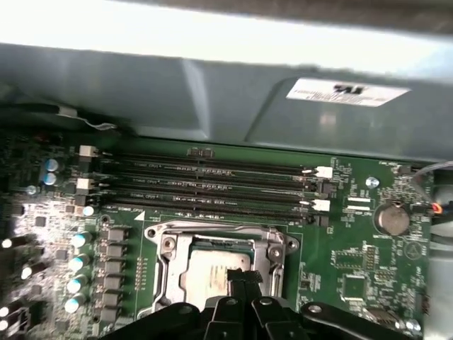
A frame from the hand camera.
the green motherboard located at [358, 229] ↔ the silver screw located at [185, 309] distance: 13.7 cm
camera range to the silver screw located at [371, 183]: 18.9 cm
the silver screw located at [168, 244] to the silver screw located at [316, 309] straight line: 10.4 cm
